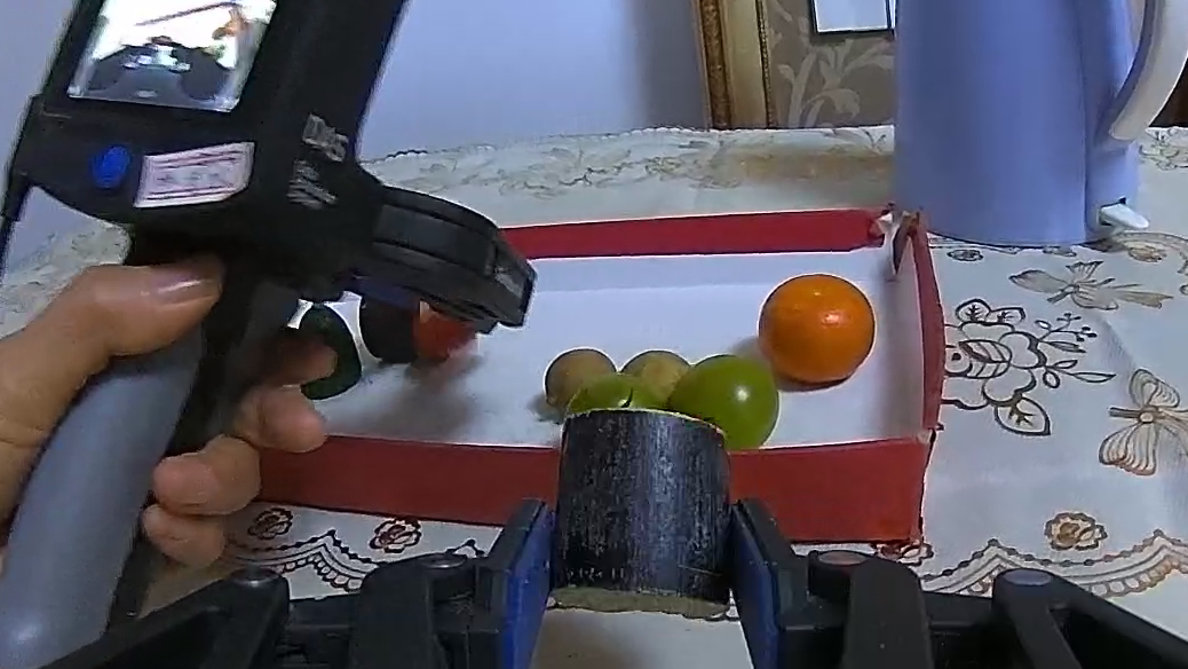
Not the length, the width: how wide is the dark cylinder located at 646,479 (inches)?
Around 1.1 inches, I'd say.

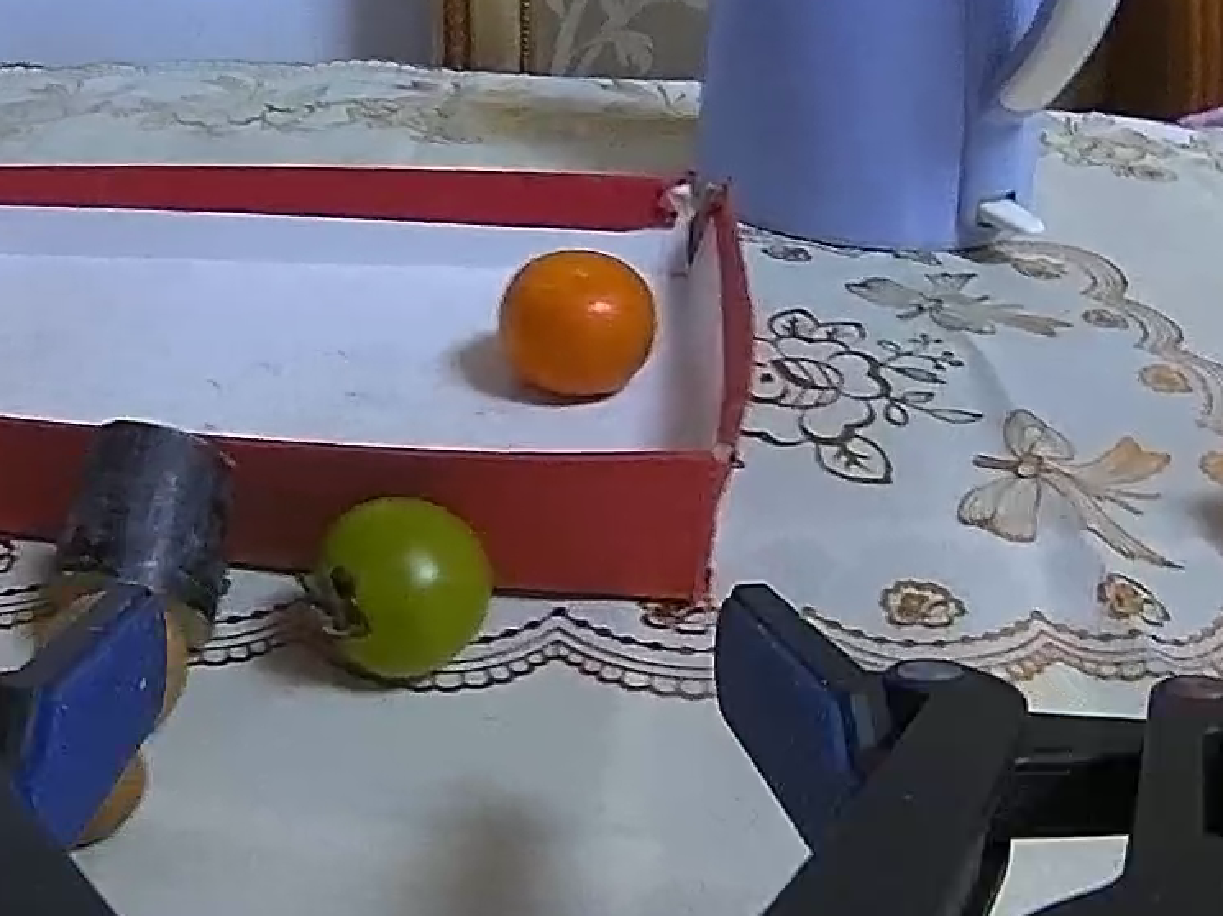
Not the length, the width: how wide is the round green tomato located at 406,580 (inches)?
Around 1.2 inches, I'd say.

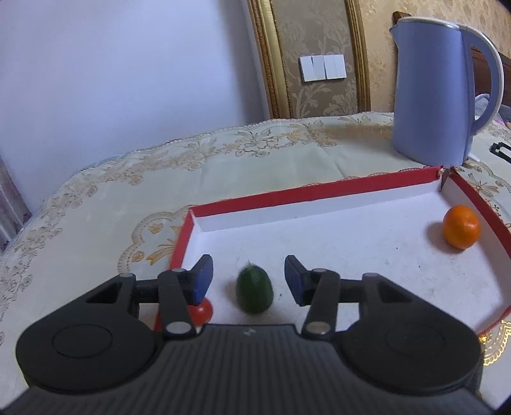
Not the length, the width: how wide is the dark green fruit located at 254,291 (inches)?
Around 1.0 inches, I'd say.

